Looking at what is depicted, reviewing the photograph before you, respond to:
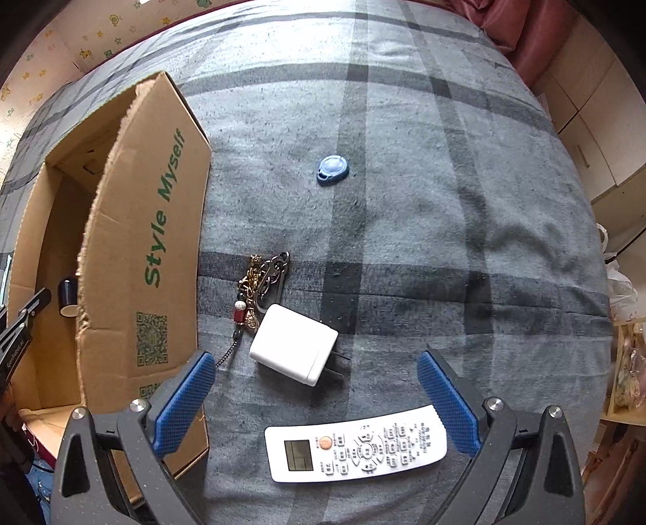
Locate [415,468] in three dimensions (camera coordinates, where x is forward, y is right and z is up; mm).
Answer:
(143, 76, -147)

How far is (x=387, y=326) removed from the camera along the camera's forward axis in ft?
0.57

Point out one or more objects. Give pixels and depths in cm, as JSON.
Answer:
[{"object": "box", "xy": [158, 242], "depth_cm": 13.7}, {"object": "keychain", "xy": [258, 286], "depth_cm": 18.6}, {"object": "larger white charger", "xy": [294, 343], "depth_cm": 15.8}, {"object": "white remote control", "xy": [355, 444], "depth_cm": 14.5}, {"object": "blue tag", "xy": [332, 170], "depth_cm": 20.5}]

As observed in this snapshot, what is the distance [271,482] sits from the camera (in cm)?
14.8

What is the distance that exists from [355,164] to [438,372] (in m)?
0.19

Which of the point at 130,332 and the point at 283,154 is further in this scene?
the point at 283,154

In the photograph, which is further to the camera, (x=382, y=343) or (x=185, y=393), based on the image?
(x=382, y=343)

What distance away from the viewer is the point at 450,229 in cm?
18.5

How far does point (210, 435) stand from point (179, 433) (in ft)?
0.40

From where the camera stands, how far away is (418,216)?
0.621 feet

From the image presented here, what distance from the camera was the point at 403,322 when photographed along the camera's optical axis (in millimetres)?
173

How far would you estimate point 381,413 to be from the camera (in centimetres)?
16.0

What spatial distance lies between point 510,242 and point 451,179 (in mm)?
81

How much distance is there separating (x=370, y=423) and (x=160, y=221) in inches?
7.80

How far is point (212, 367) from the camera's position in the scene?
107 mm

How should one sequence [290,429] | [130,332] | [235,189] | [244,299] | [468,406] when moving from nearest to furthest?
[468,406], [130,332], [290,429], [244,299], [235,189]

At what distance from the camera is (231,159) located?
0.22 m

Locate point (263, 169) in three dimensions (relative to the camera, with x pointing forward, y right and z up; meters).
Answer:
(0.212, -0.051, 0.103)
